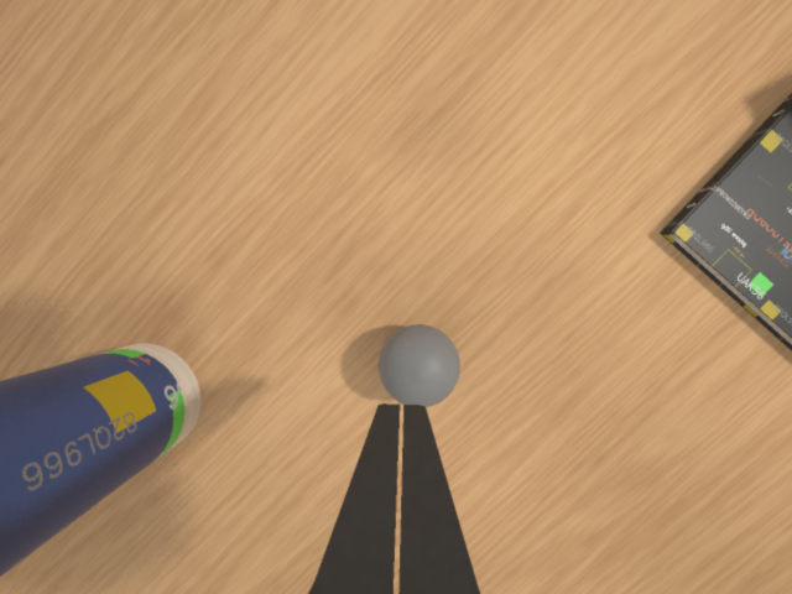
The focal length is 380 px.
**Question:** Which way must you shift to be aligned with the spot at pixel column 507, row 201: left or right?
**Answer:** right

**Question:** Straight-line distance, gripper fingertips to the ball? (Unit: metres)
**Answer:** ~0.054 m

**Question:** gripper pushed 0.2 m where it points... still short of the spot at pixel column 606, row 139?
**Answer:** no

